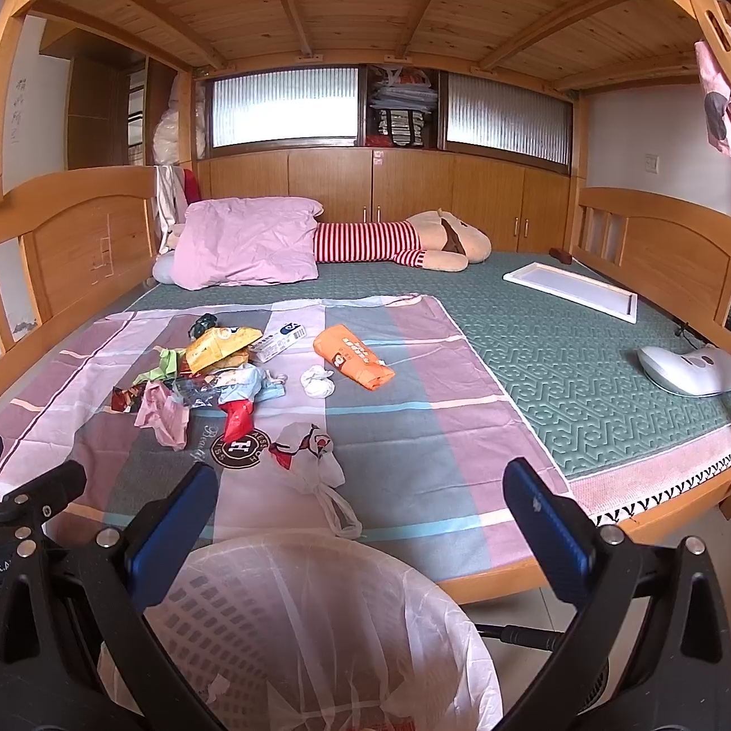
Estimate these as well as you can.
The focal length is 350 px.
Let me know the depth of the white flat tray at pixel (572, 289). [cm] Roughly 107.0cm from the viewpoint.
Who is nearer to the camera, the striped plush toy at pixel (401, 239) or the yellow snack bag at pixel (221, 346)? Going with the yellow snack bag.
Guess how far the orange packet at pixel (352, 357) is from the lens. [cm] I'd say 57.2cm.
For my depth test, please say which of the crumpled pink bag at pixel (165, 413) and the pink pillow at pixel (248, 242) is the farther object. the pink pillow
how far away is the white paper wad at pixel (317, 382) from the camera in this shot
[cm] It's 51.7cm away.
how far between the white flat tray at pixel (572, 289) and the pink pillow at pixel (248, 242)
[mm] approx 1149mm
